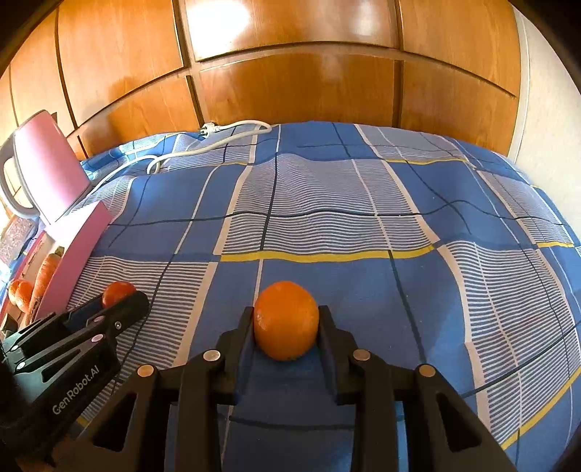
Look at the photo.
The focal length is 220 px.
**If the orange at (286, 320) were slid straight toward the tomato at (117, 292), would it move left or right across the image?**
left

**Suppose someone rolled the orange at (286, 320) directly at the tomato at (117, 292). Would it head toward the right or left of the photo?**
left

